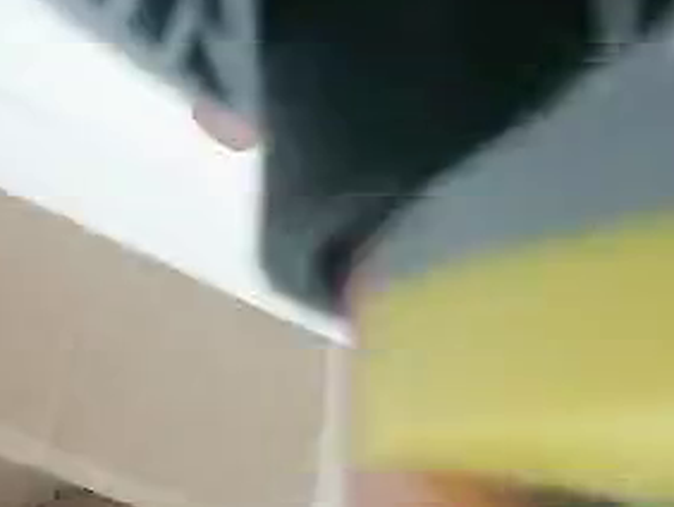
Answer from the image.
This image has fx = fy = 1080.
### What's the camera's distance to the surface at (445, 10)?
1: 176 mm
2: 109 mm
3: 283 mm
2: 109 mm

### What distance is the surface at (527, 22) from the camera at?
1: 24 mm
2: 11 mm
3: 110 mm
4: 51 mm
3: 110 mm

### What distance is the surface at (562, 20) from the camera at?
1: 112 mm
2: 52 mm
1: 112 mm

